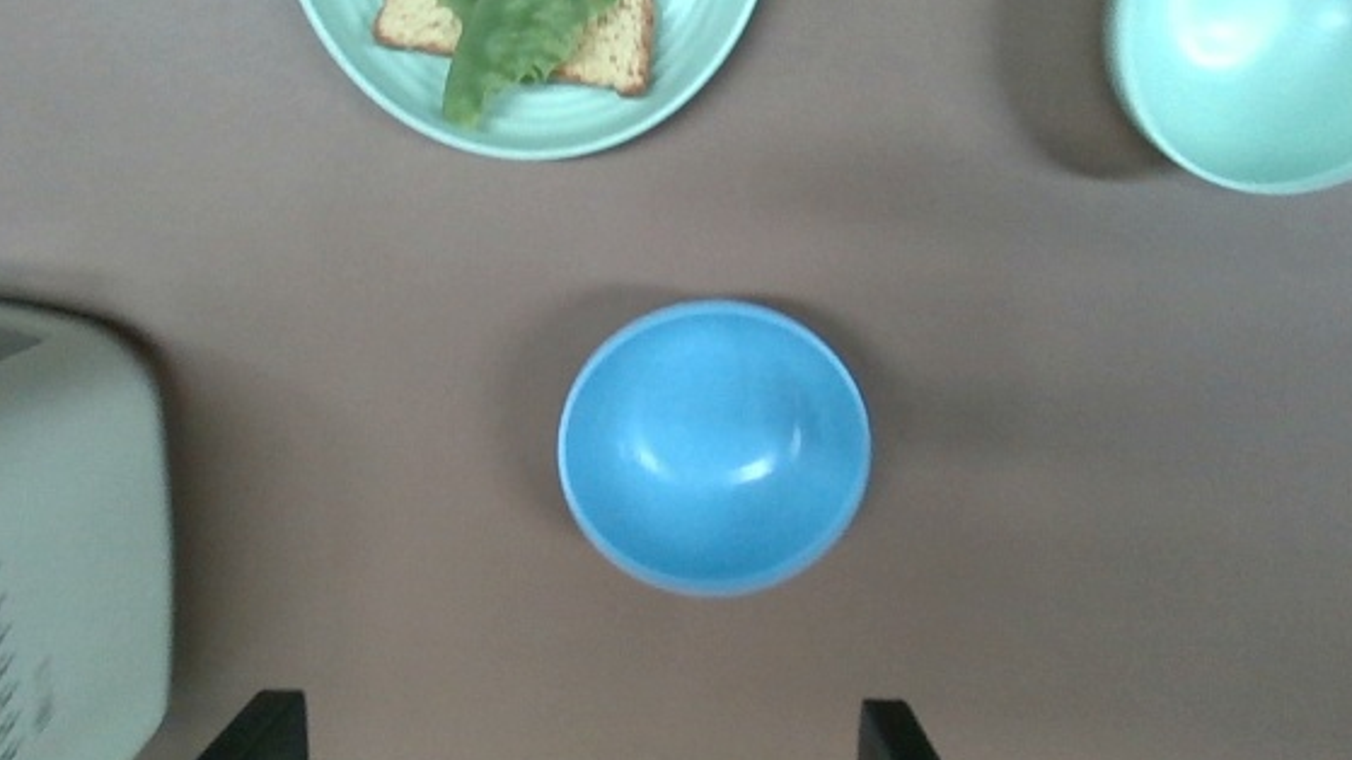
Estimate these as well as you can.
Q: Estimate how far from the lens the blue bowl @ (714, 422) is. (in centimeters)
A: 44.9 centimeters
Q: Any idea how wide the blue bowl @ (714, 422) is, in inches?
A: 5.5 inches
